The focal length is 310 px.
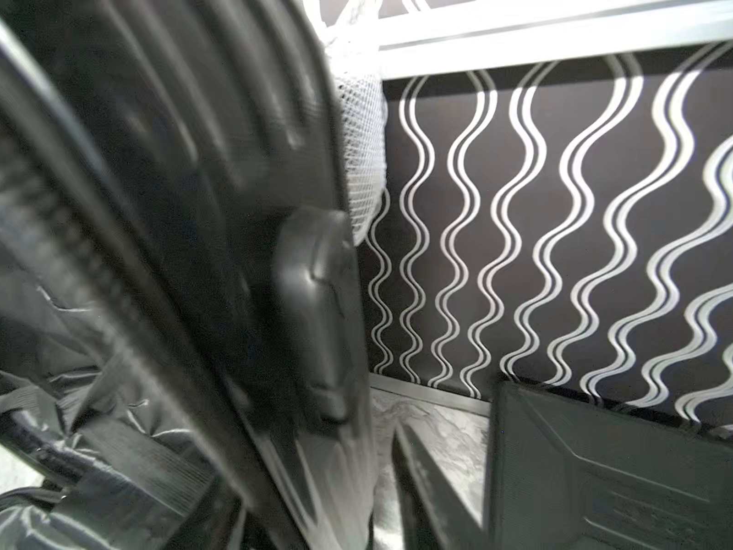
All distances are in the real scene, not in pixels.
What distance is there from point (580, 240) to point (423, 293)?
0.155 m

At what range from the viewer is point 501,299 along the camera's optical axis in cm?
35.0

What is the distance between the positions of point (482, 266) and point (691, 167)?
15.3cm

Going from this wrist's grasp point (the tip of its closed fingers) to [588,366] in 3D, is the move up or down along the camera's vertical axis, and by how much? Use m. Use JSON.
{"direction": "down", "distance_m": 0.045}

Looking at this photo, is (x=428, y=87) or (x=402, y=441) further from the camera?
(x=428, y=87)

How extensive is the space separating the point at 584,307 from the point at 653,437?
0.445 ft

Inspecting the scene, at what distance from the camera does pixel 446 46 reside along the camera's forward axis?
0.193 m

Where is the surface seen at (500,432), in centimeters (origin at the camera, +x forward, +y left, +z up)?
(34.5, -14.0, -15.6)

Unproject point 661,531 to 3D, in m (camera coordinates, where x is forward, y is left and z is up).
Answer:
(0.282, -0.239, -0.196)

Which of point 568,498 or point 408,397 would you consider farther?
point 408,397

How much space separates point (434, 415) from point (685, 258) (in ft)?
0.961

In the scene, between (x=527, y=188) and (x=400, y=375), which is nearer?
(x=527, y=188)

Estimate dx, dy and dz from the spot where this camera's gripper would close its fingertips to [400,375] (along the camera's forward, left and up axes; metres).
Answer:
(0.386, -0.059, -0.093)

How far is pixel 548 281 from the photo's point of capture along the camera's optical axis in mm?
320

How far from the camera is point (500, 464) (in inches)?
12.74

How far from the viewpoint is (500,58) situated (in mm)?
189

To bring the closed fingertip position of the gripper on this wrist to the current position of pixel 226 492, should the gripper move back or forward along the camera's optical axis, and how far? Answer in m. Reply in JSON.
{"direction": "back", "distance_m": 0.032}

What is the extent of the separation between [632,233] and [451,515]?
293 millimetres

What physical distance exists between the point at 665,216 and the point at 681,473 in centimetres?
22.2

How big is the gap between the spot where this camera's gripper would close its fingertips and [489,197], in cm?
25.0

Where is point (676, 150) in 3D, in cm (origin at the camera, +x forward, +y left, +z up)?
(22.8, -20.5, 7.7)

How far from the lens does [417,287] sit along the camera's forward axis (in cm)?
37.5

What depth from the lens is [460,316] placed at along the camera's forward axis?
0.382 meters

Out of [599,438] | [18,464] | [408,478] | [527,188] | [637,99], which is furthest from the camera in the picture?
[18,464]

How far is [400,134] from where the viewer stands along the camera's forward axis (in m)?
0.271

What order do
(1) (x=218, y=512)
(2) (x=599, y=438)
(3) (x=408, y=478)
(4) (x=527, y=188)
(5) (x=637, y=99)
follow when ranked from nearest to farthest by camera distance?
(1) (x=218, y=512) → (3) (x=408, y=478) → (5) (x=637, y=99) → (4) (x=527, y=188) → (2) (x=599, y=438)

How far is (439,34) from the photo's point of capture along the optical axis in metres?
0.193
